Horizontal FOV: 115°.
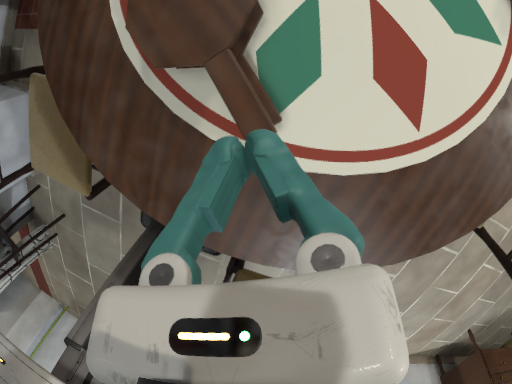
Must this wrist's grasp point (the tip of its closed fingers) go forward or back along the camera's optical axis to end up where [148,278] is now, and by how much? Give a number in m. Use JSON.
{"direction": "back", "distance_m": 0.049}

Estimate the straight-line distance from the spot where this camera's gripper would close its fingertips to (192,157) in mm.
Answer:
222

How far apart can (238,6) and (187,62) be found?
0.071 m

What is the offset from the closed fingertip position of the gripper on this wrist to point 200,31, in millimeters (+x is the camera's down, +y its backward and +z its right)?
(-128, -77, -47)

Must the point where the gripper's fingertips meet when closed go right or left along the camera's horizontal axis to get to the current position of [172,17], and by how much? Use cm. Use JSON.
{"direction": "left", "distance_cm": 7.8}

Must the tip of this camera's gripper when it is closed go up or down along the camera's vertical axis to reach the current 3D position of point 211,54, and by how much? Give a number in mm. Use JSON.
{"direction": "up", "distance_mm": 103}

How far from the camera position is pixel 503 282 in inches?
50.18

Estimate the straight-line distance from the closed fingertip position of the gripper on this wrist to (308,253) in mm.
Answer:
68

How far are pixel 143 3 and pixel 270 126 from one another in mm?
197

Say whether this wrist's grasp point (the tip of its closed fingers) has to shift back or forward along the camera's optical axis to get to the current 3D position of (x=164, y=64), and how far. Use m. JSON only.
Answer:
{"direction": "forward", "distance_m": 0.094}

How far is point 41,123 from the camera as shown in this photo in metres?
0.671

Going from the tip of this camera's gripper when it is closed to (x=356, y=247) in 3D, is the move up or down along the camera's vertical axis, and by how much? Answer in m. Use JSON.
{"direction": "down", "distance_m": 0.035}

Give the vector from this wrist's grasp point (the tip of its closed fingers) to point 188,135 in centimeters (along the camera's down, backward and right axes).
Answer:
(-5.3, -19.2, -8.3)

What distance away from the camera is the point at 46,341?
1.857m

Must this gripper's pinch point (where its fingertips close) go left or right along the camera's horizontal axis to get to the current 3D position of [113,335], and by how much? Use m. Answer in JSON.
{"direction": "left", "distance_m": 0.029}

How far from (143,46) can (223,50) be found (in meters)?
0.091

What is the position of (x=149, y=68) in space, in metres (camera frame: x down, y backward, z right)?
(-0.157, -0.277, -0.135)

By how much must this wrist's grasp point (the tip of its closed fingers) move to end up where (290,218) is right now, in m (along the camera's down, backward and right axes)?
(0.030, 0.025, 0.017)

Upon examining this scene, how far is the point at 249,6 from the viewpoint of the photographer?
0.183m

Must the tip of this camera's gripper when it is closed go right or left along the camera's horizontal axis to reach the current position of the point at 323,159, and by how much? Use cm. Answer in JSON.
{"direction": "right", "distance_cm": 8.7}
